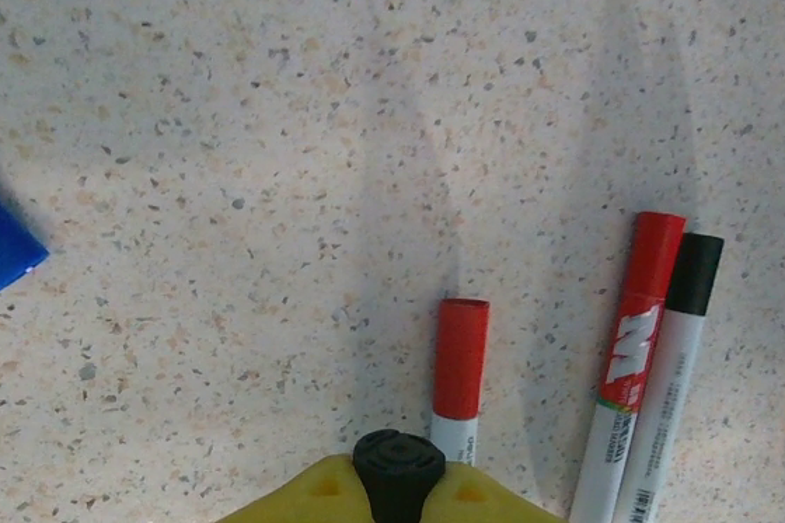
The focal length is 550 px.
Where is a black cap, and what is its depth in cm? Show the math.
Position in the image: (701, 250)
Edge pixels: (684, 311), (703, 235)
Span in the image = √((703 - 684)² + (311 - 235)²) = 78 px
Real span ≈ 3.0 cm
Distance = focal length · real span / span in the image = 550 · 3.0 / 78 = 21.2 cm
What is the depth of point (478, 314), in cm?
17.5
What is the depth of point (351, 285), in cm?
17.3
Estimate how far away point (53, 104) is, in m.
0.137
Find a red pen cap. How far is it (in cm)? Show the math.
Position in the image: (454, 397)
Edge pixels: (455, 418), (465, 299)
Span in the image = √((465 - 455)² + (418 - 299)²) = 119 px
Real span ≈ 3.9 cm
Distance = focal length · real span / span in the image = 550 · 3.9 / 119 = 18.0 cm
